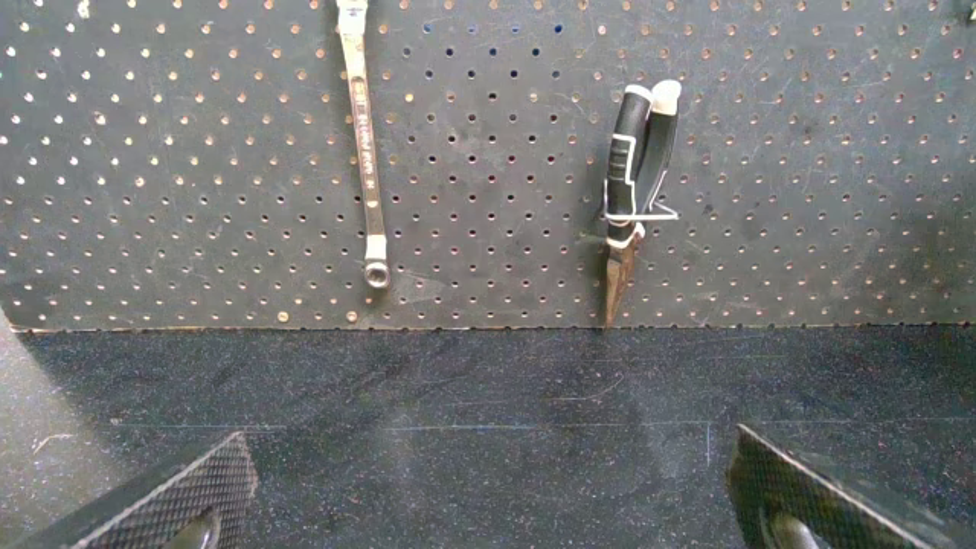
How far is the wrench at (366, 153) in front of your fingers, counting only the direction they point? Answer: 23.8 cm
For the wrench at (366, 153), what's the left/right correction for the gripper? Answer: left by 8.6 cm
